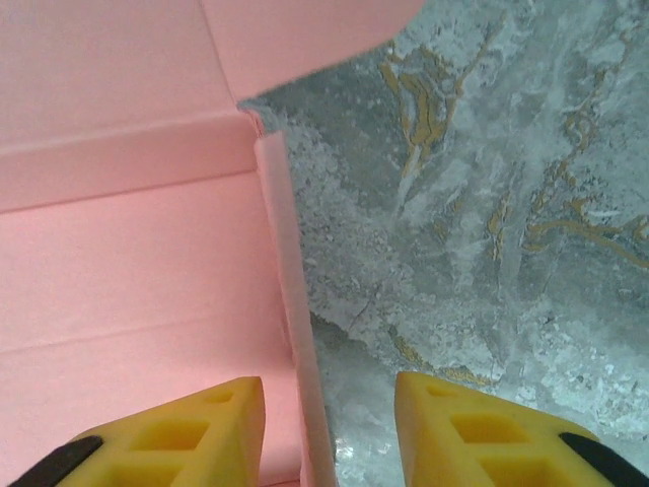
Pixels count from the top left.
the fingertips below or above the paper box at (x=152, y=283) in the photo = below
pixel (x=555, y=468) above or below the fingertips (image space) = below
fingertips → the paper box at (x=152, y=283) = 64 mm
